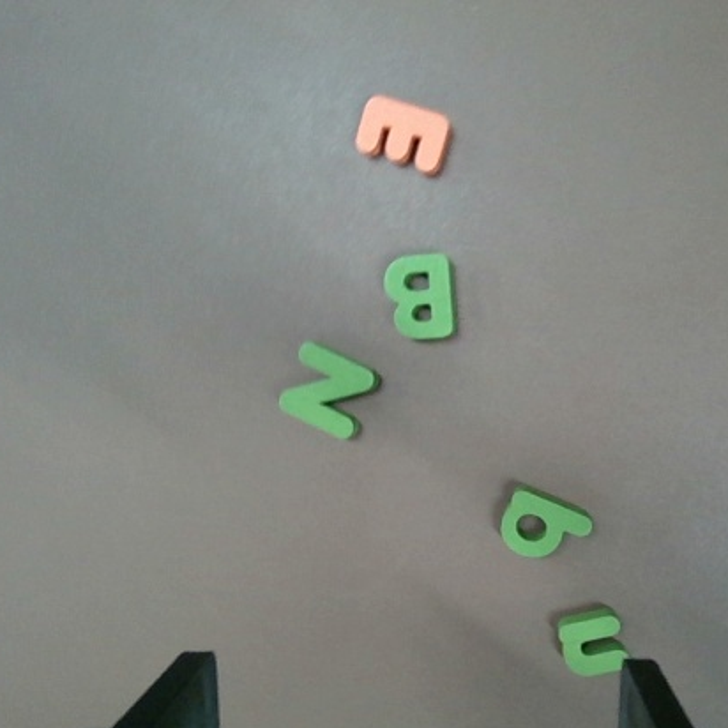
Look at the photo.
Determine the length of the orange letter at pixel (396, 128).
33 mm

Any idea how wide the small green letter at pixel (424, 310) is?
22 mm

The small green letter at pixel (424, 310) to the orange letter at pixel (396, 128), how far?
67 mm

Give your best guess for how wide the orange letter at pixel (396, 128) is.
21 mm

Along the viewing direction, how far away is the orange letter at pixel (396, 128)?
250 mm

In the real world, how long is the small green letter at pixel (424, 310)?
31 mm

